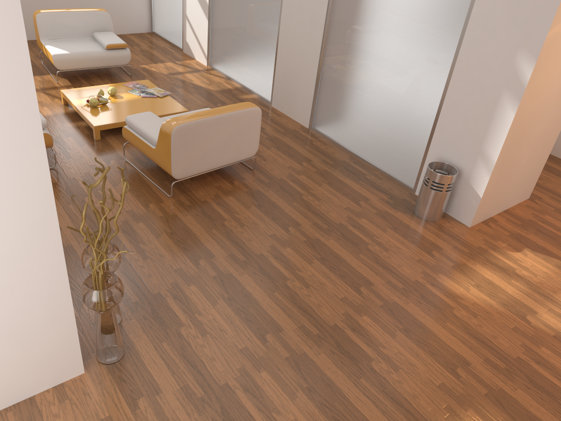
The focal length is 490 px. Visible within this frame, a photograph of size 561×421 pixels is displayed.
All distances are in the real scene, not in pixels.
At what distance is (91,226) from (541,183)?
4309mm

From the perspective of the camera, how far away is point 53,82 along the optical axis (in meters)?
5.77

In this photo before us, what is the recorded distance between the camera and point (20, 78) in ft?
5.42

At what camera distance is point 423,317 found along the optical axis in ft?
10.4

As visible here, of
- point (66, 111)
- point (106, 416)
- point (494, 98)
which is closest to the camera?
point (106, 416)

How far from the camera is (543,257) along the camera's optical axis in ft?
12.8

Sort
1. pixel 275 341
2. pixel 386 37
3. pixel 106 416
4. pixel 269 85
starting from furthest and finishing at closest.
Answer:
1. pixel 269 85
2. pixel 386 37
3. pixel 275 341
4. pixel 106 416

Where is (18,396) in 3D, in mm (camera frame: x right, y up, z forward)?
(-1266, -898, 2352)

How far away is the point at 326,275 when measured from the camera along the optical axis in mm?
3412

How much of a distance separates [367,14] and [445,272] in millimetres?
2432

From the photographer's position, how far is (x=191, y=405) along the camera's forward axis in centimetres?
246

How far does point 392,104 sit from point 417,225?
46.3 inches

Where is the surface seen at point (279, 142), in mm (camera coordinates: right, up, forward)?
(-14, 716, 5102)

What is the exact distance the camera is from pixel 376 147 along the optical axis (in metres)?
4.76

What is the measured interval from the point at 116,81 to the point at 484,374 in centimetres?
520

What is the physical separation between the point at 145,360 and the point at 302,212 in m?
1.85

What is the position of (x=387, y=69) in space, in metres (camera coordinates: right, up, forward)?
(0.97, 1.28, 4.41)

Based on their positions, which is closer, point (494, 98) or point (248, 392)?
point (248, 392)

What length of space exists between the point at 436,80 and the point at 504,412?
259 cm

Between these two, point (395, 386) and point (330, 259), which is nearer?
point (395, 386)

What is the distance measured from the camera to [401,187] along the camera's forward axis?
15.0 feet

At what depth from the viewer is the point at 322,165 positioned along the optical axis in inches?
188

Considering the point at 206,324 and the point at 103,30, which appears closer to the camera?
the point at 206,324
